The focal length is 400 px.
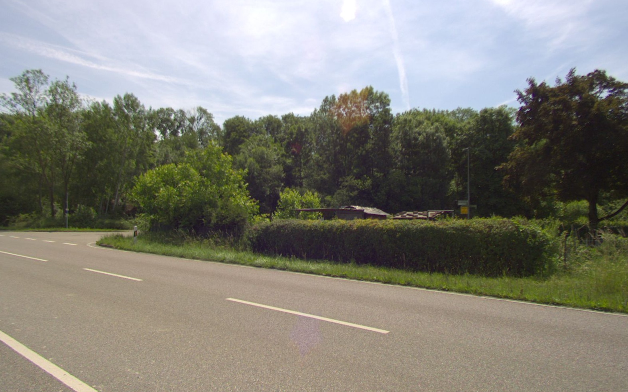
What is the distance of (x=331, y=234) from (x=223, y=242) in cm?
541

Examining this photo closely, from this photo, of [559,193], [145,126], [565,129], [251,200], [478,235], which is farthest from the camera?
[145,126]

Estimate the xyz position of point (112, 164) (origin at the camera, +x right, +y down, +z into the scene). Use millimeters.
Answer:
(-21669, -3295, 41268)

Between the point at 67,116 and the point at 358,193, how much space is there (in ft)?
107

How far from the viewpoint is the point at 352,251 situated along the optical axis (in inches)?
542

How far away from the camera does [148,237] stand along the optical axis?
19.8 metres

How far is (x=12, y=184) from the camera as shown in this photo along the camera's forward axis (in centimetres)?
5276

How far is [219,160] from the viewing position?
2259cm

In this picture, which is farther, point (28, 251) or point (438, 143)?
point (438, 143)

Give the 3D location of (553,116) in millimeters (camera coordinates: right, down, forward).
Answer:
(16295, -5228, 28740)

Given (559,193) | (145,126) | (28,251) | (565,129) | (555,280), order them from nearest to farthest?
(555,280), (28,251), (565,129), (559,193), (145,126)

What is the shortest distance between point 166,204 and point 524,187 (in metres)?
26.3

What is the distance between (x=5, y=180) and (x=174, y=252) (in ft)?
171

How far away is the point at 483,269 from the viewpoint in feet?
36.7

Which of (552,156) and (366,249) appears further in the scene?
(552,156)

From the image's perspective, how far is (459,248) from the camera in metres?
11.5

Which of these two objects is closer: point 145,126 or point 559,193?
point 559,193

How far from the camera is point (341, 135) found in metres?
56.1

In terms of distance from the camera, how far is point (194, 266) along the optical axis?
1173 centimetres

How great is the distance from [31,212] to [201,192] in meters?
36.4

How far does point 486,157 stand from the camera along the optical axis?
50.4 m

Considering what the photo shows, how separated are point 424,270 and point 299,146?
51564 mm

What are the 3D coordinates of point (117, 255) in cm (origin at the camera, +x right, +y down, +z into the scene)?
(-776, 227, 1513)
